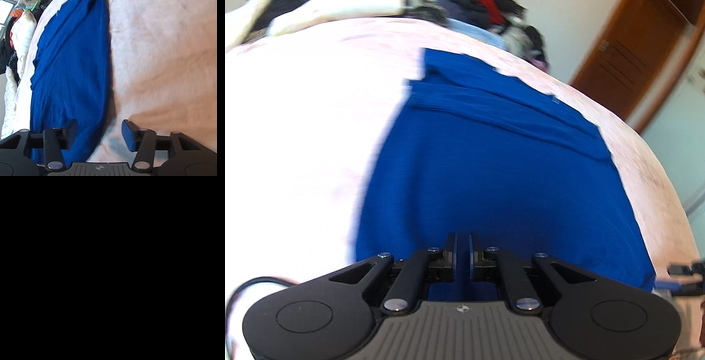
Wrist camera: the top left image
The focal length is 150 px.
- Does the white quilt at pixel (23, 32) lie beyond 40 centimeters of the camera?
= Yes.
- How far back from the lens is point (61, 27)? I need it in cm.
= 41.4
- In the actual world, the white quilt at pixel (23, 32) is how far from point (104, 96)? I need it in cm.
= 95.8
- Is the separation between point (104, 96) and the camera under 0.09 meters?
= No.
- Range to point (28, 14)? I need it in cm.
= 85.3
